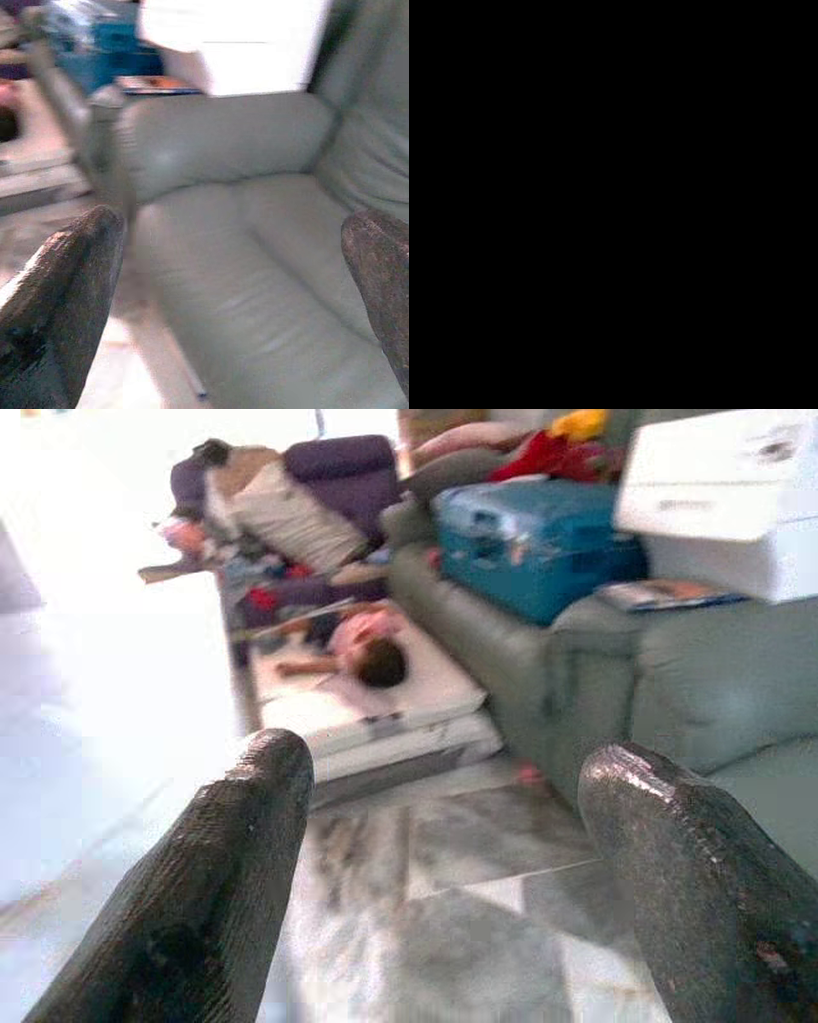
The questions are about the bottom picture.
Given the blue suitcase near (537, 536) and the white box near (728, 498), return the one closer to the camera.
the white box

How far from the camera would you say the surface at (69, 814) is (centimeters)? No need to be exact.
about 30 cm

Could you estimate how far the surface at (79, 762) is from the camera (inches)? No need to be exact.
about 14 in

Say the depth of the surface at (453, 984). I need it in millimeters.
about 946 mm

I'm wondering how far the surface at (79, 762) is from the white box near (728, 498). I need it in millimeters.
about 962 mm

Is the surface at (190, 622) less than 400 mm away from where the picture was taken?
no

